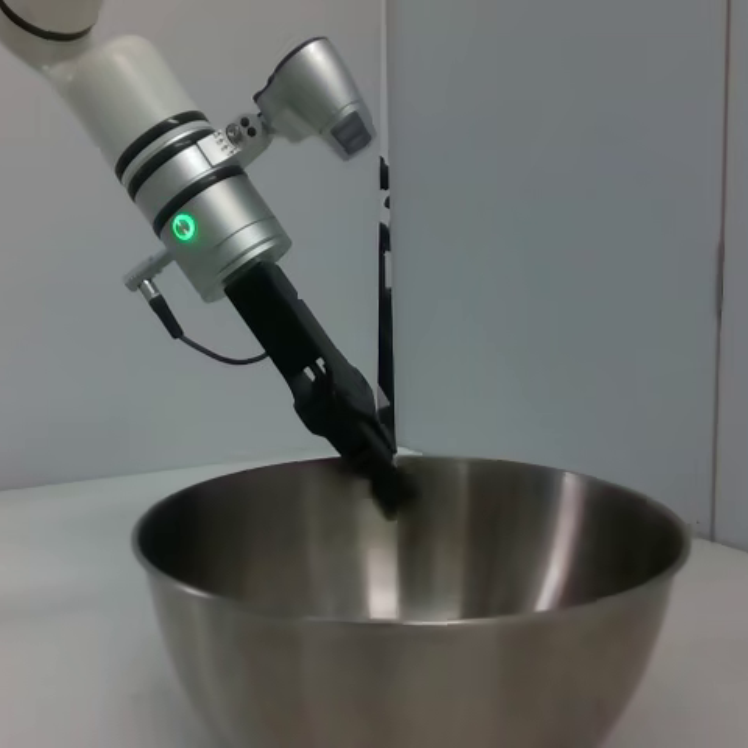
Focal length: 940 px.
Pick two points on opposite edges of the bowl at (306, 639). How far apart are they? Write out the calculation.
True size ≈ 17.0 cm
Opposite edges: (153, 603), (666, 603)
Apparent size = 666 - 153 = 513 px
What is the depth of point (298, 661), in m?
0.283
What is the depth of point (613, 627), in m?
0.288
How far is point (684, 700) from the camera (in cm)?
42.3
